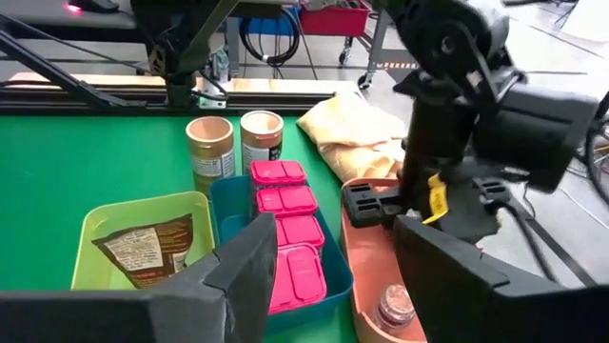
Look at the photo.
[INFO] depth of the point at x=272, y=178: 37 cm
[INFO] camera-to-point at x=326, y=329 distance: 34 cm
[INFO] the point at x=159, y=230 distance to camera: 29 cm
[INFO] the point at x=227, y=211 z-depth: 42 cm
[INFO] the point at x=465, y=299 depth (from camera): 7 cm
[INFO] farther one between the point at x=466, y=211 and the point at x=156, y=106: the point at x=156, y=106
